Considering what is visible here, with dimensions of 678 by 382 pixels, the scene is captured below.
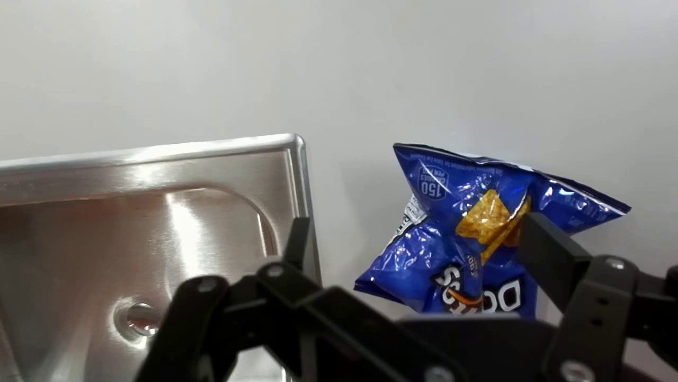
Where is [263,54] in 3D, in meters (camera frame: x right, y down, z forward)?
(-0.054, -0.091, 0.266)

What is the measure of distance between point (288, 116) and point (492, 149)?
0.15 meters

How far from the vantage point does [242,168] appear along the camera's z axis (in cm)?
28.4

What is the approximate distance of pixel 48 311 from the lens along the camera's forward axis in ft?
1.48

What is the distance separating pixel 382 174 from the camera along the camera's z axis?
0.28 meters

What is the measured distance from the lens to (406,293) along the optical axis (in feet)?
0.86

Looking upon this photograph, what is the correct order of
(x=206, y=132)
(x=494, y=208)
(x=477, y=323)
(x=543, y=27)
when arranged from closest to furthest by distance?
(x=477, y=323) → (x=494, y=208) → (x=543, y=27) → (x=206, y=132)

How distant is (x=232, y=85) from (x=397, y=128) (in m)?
0.12

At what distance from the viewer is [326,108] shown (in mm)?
273

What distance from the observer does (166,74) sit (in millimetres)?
274

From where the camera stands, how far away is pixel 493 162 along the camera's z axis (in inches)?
8.94

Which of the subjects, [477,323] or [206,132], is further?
[206,132]

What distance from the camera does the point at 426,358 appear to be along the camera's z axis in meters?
0.07

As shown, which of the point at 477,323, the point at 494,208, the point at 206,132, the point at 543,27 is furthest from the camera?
the point at 206,132

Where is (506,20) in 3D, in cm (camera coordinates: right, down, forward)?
(10.6, -10.8, 25.1)

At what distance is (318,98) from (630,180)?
0.23 metres

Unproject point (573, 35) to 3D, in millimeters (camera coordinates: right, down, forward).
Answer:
(149, -97, 250)

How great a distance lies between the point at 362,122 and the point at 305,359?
0.653ft

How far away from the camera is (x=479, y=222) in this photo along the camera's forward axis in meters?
0.21

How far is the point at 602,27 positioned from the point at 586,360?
9.94 inches

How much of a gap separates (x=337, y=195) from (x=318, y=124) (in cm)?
5.4

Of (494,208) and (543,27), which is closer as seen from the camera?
(494,208)

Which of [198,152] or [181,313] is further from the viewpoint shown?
[198,152]
